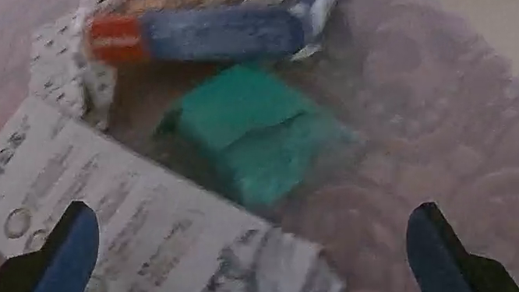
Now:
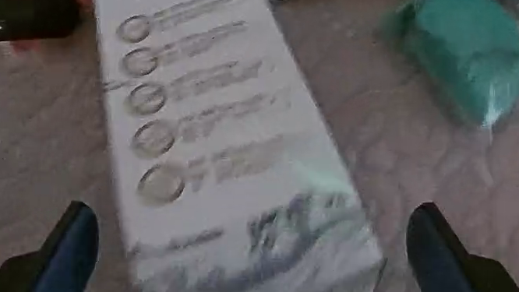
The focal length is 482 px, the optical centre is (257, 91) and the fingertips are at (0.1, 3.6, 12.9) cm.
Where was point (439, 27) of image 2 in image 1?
[196, 127]
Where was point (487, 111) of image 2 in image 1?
[265, 196]
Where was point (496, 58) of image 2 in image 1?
[258, 138]
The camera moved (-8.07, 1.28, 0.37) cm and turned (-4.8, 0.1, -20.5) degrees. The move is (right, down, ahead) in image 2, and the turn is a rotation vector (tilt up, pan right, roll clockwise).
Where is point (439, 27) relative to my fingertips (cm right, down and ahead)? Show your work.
Match in image 1: (196, 127)
Lens distortion: noticeable, but triangulation still works here
Corrected for the turn = (196, 127) rotated by (4.8, -0.1, 20.5) degrees = (194, 64)
Parallax in x = 194 - 439 = -245 px
Pixels from centre = 194 - 257 = -63 px
Depth = (focal length * move right - pixels from centre * move ahead) / parallax = (482 * (-8.07) - (-63) * 0.37) / (-245) = (-3889.74 - (-23.31)) / (-245) = -3866.43 / (-245) = 15.8 cm
Right of the camera ≈ 6.3 cm
Down from the camera ≈ -2.2 cm
From the fingertips = (right, down, depth) - fingertips = (6.3, -2.2, 15.8) - (0.1, 3.6, 12.9) = (6.2, -5.8, 2.9) cm
Would closing now pinch that exact spot? no
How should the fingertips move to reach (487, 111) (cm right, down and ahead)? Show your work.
Match in image 1: (265, 196)
Lens distortion: too large to triangulate
Depth by eye ≈ 14.1 cm
Right of the camera ≈ 7.3 cm
Down from the camera ≈ 0.6 cm
From the fingertips = (right, down, depth) - fingertips = (7.3, 0.6, 14.1) - (0.1, 3.6, 12.9) = (7.2, -3.0, 1.2) cm
Would closing now pinch that exact spot? no
